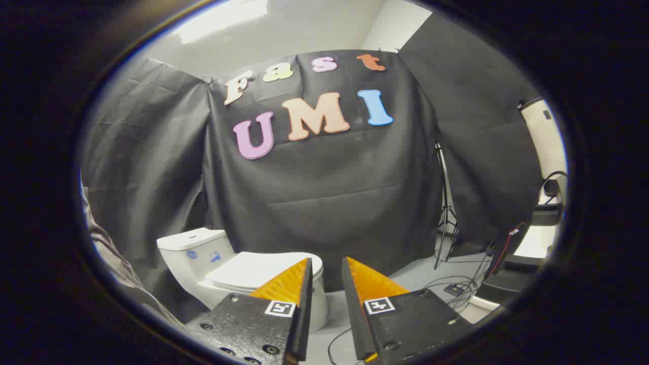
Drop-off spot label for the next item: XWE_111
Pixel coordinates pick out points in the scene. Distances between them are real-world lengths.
How far off is the point at (457, 182) from the point at (448, 256)?
Answer: 25.4 inches
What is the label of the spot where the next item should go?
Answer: The next item should go to the spot labelled XWE_111.
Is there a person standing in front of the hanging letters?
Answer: No, nobody is standing in front of the letters.
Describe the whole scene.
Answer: A fisheye view shows a room lined with dark cloth, with colourful letters hung on the far side. A white toilet stands on the floor to the left, and a thin stand and some cables are on the right. Two gripper fingers with square printed markers reach in from the bottom.
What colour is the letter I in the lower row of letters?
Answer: Light blue
how far away is the black cloth wall at (324, 193) from the thin tripod stand at (446, 213)
Answer: 33.6 inches
Distance of the thin tripod stand at (446, 213) from the lens?
Answer: 35.2 inches
